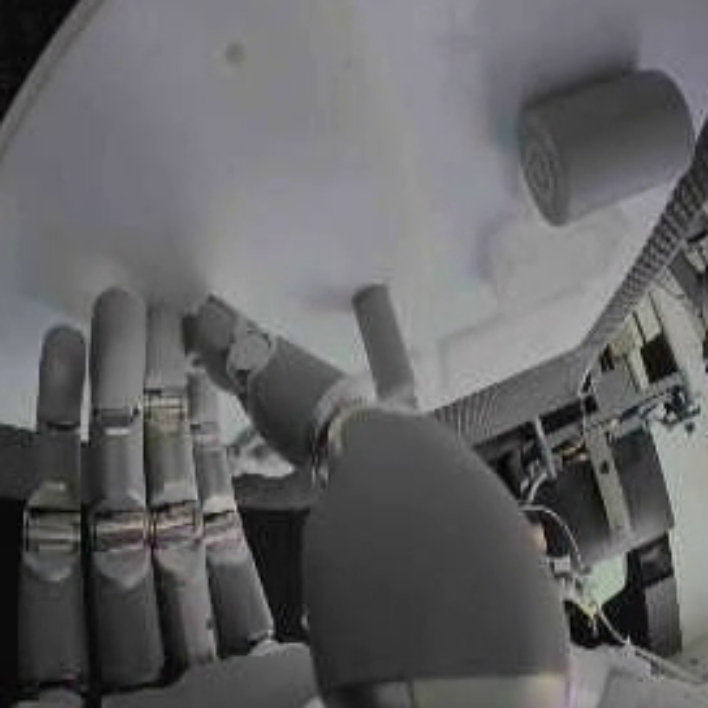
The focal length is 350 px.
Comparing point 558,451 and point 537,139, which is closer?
point 537,139

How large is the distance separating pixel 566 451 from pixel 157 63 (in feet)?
4.999

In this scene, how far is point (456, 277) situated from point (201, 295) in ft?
0.405

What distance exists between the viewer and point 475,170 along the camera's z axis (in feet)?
0.408

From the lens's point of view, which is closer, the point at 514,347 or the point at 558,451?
the point at 514,347

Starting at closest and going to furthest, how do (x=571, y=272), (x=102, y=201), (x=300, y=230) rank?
(x=102, y=201), (x=300, y=230), (x=571, y=272)

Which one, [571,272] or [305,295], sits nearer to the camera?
[305,295]

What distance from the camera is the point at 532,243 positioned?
6.79 inches

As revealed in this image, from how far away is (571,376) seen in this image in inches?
19.21

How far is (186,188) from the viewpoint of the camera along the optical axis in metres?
0.088

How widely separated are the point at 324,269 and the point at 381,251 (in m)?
0.024

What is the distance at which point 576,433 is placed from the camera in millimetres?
1168

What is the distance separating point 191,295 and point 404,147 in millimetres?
85

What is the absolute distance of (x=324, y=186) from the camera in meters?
0.108

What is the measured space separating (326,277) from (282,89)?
0.071 meters

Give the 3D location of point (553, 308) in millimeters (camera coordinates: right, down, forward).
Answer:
(147, -32, 243)

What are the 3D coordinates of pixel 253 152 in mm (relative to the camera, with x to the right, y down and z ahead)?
(-25, -45, 89)

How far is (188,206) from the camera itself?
93mm

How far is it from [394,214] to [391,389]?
52 millimetres

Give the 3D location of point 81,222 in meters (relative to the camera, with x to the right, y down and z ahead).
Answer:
(-0.074, -0.034, 0.078)

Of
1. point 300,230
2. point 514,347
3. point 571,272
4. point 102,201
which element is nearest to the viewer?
point 102,201

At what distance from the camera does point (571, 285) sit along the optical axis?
22.3 cm

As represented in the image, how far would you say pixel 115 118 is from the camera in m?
0.064
